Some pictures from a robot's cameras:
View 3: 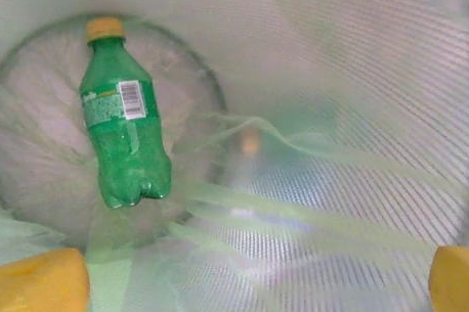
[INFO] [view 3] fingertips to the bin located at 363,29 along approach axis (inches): 6.1
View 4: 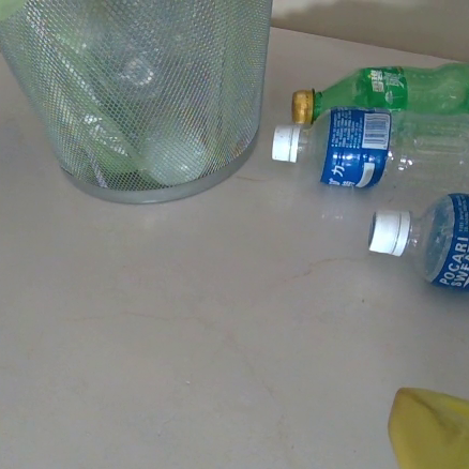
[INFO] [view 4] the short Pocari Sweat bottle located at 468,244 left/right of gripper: right
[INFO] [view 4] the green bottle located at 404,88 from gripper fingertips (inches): 14.3
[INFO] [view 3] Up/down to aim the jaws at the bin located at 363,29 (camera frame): up
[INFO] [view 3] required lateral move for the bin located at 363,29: right
